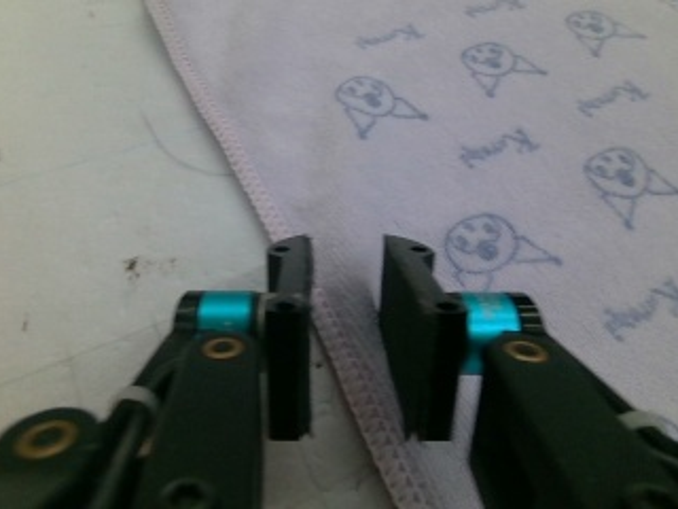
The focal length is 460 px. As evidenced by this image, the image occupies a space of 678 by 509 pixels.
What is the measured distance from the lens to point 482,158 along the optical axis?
0.479 feet

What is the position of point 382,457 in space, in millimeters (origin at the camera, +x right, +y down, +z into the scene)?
(8, 40, 93)

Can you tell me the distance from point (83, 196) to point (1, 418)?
0.192 ft

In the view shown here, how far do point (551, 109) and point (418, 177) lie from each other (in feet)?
0.200

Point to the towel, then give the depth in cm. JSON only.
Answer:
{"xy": [539, 128], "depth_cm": 15.7}

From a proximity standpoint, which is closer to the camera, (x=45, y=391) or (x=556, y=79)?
(x=45, y=391)

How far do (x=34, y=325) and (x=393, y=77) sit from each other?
133 mm

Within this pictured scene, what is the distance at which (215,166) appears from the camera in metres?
0.131

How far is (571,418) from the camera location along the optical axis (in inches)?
2.32

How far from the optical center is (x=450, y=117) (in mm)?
154

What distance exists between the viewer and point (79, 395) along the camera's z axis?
9.3cm

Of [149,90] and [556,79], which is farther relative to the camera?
[556,79]

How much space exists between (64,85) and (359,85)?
0.096 metres

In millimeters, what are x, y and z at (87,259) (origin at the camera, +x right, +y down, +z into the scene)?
(-63, 1, 110)

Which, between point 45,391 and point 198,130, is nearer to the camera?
point 45,391

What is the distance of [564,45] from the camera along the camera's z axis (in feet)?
0.604

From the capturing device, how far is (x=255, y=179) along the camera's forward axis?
0.426ft

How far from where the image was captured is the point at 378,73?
0.162 meters
